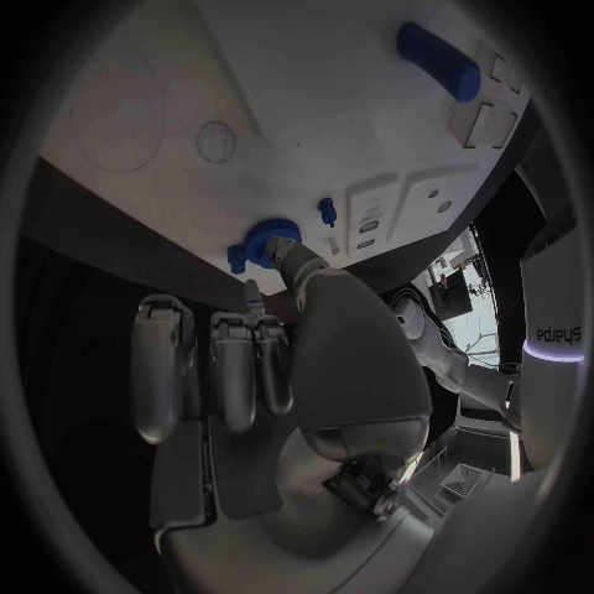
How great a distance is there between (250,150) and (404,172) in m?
0.136

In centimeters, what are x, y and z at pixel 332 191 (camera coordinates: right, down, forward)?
(3.5, -7.4, 13.2)

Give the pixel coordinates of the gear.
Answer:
[265, 236]

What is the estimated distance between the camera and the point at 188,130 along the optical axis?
0.205 feet

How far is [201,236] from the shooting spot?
0.458ft

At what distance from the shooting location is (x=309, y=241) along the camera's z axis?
0.197 metres

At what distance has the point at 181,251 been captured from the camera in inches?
5.96

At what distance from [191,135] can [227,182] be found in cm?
3.8

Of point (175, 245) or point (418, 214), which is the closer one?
point (175, 245)

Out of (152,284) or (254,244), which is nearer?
(254,244)

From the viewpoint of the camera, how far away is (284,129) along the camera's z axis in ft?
0.249

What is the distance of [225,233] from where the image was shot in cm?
14.7

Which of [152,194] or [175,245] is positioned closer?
[152,194]

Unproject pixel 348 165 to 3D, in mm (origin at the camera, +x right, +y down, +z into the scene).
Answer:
(43, -82, 110)

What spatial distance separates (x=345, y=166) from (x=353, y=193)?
2.6cm

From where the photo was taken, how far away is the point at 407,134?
85mm

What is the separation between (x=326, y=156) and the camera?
0.101m

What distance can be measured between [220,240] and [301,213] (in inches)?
3.23
